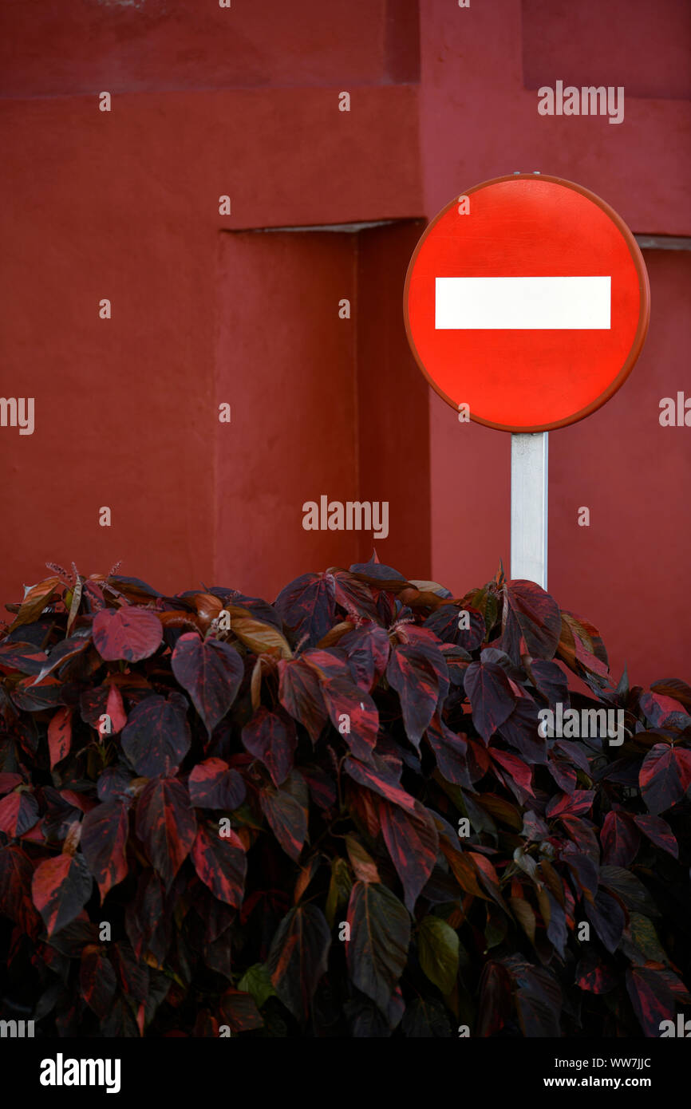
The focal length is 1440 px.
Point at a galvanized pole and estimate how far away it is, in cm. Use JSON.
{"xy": [529, 507], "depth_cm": 333.6}
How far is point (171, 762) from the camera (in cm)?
267.8
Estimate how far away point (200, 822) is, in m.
2.682
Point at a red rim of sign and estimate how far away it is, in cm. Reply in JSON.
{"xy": [640, 320], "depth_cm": 326.2}
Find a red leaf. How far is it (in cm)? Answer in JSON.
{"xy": [376, 941], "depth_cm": 264.1}
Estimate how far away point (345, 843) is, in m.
2.764
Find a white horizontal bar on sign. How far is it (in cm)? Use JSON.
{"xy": [522, 301], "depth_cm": 331.1}
